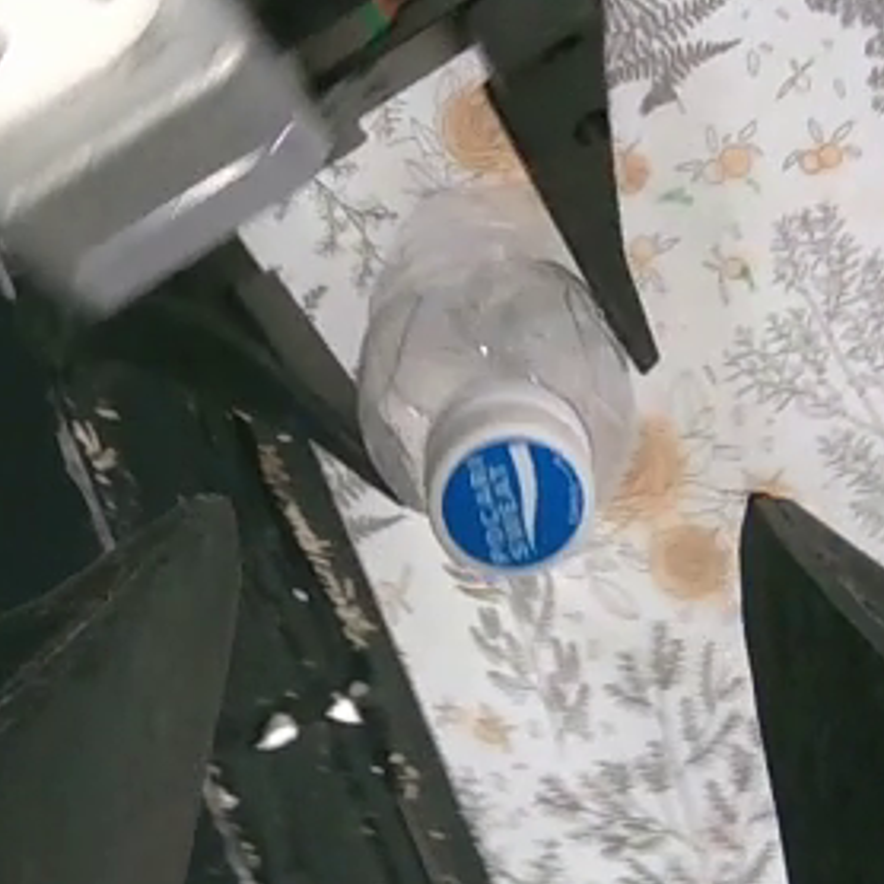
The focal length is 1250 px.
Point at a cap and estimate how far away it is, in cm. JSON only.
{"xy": [510, 449], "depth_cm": 21.3}
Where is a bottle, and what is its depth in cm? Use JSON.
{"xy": [494, 376], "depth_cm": 23.9}
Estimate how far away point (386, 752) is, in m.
0.476
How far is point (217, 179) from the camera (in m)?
0.155
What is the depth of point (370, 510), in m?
0.483
